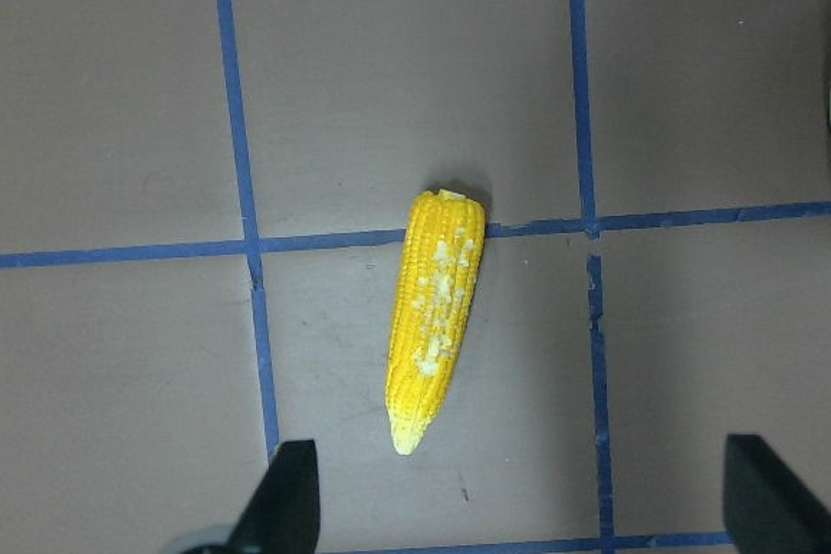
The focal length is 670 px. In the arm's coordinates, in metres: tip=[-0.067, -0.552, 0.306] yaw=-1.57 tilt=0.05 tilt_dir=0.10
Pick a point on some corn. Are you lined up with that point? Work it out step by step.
Corn: pixel (446, 232)
Where the gripper would land: (487, 267)
Offset right in the picture ~ -0.027 m
Offset up in the picture ~ 0.030 m
Picture right, in the arm's axes = (cos(yaw), sin(yaw)) = (cos(-1.57), sin(-1.57)) = (0.001, -1.000)
Picture up, in the arm's axes = (-sin(yaw), cos(yaw)) = (1.000, 0.001)
Move = offset right * picture right + offset up * picture up = -0.027 * (0.001, -1.000) + 0.030 * (1.000, 0.001) = (0.030, 0.027) m
New position = tip + move = (-0.067, -0.552) + (0.030, 0.027) = (-0.037, -0.525) m
Length of the move = sqrt(0.030**2 + 0.027**2) = 0.040 m
Lined up (within 0.02 m)? 0.040 >= 0.02, so no
